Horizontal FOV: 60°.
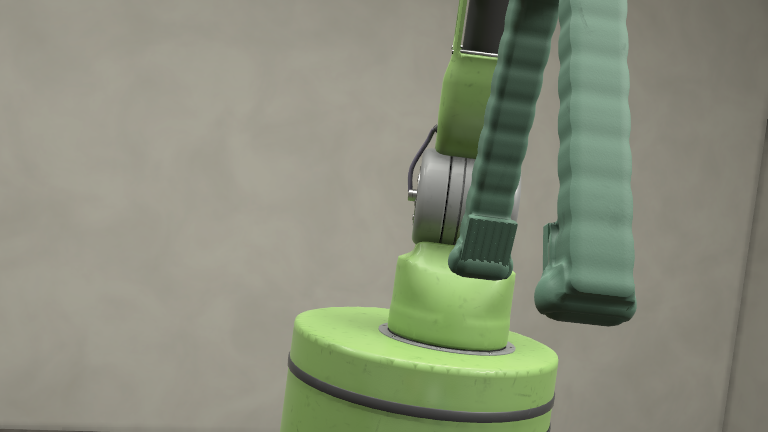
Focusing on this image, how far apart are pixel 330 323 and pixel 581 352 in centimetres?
306.1

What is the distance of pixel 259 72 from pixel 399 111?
693 mm

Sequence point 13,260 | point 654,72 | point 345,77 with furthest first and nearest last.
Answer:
point 654,72 → point 345,77 → point 13,260

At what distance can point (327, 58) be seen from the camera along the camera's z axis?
314.8 centimetres

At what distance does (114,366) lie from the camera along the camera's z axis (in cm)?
296.7

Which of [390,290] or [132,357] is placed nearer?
[132,357]

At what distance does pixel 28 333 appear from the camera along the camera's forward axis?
9.395 feet

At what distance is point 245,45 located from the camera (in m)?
3.042

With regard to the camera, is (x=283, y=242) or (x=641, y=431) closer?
(x=283, y=242)

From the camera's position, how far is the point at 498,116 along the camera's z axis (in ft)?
1.359

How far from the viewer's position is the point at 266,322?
3.142 meters

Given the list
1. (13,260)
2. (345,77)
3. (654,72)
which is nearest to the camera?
(13,260)

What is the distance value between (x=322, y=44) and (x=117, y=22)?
901mm

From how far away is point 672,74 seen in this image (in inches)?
144.76

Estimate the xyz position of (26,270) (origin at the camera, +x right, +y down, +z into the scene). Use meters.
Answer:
(-1.526, 0.233, 2.847)

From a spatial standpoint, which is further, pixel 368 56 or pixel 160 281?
pixel 368 56

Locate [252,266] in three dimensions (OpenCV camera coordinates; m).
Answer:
(-0.613, 0.235, 3.108)

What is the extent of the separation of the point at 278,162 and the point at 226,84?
42.1 centimetres

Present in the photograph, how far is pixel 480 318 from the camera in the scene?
783mm

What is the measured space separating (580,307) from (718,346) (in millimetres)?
4110

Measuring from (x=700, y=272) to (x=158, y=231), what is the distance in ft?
9.654

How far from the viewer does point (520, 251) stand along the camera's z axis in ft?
11.432

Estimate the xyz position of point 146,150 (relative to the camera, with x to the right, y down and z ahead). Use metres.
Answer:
(-1.051, -0.290, 2.952)
